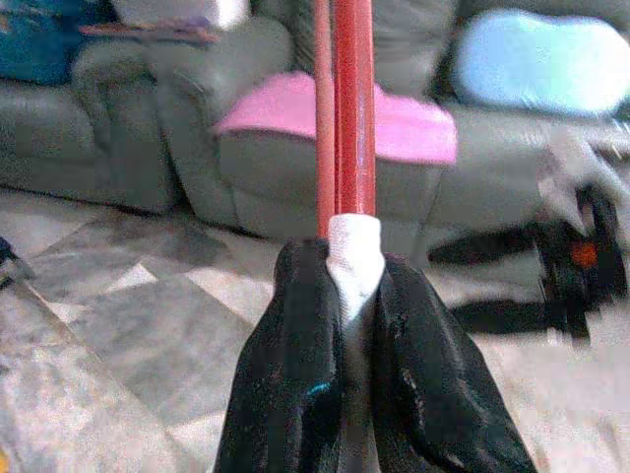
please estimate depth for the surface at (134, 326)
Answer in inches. 39.2 inches
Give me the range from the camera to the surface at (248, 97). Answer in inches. 40.9 inches
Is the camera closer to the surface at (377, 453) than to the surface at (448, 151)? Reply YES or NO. YES
